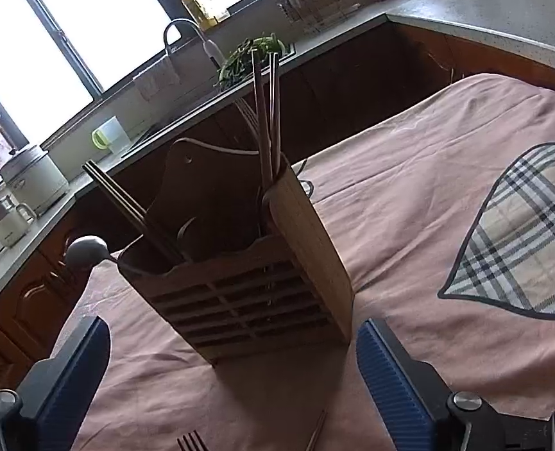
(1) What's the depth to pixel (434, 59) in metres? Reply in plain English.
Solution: The z-distance from the camera to pixel (434, 59) is 0.95 m.
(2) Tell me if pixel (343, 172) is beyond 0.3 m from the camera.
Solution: yes
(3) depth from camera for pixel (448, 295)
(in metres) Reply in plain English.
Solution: The distance between the lens and pixel (448, 295) is 0.28 m.
